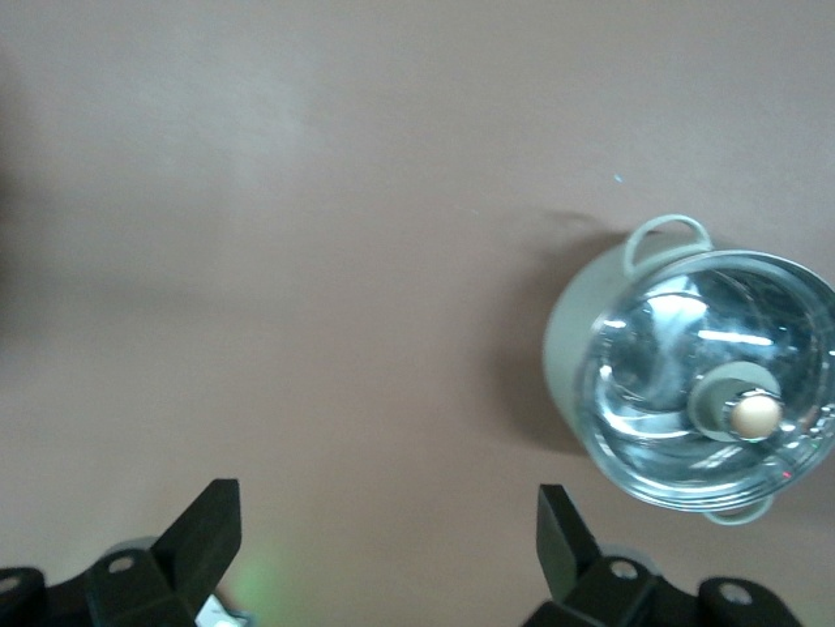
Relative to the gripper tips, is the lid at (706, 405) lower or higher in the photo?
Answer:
Higher.
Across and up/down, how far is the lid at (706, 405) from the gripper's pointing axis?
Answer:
Right 23.8 cm, down 2.8 cm.
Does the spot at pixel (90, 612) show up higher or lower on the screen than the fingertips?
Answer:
Lower.
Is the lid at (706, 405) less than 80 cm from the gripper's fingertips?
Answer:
Yes.
